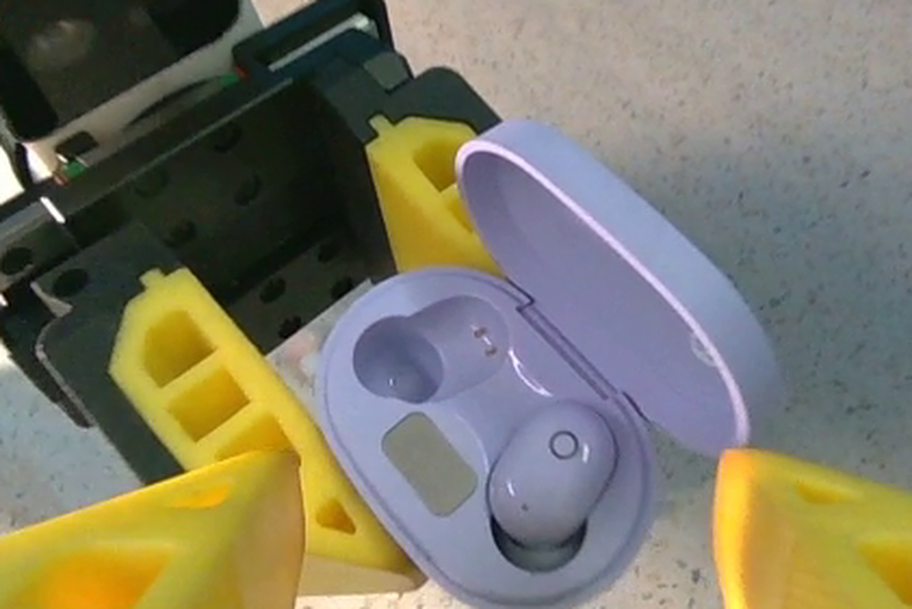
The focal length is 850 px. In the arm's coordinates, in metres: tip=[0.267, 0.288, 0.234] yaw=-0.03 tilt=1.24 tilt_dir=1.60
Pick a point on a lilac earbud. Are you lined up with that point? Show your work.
Lilac earbud: pixel (551, 473)
Spot straight below the gripper: (549, 598)
Gap right in the image ≈ 0.003 m
Gap up in the image ≈ 0.014 m
Image right, in the arm's axes = (cos(yaw), sin(yaw)) = (cos(-0.03), sin(-0.03)) = (1.000, -0.030)
Image up, in the arm's axes = (-sin(yaw), cos(yaw)) = (0.030, 1.000)
Move = gap right × image right + gap up × image up = 0.003 × (1.000, -0.030) + 0.014 × (0.030, 1.000) = (0.003, 0.014) m
Target = tip + move = (0.267, 0.288) + (0.003, 0.014) = (0.270, 0.302) m
Distance to move = √(0.003² + 0.014²) = 0.014 m
Lined up (within 0.02 m)? 0.014 < 0.02, so yes
